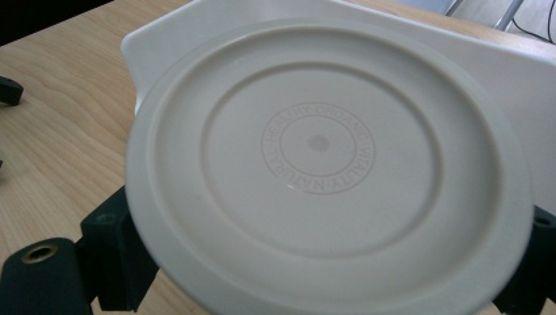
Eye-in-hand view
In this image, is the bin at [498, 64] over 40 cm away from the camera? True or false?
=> False.
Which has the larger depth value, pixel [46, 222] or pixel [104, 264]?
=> pixel [46, 222]
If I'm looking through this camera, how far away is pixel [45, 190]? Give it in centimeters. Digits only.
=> 21.4
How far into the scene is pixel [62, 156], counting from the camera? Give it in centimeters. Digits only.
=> 23.4
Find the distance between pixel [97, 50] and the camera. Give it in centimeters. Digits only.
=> 33.3
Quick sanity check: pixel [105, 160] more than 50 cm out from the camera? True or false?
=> False.
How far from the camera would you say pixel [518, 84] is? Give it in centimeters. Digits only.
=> 16.1
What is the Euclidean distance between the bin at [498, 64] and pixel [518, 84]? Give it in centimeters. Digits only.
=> 1.6
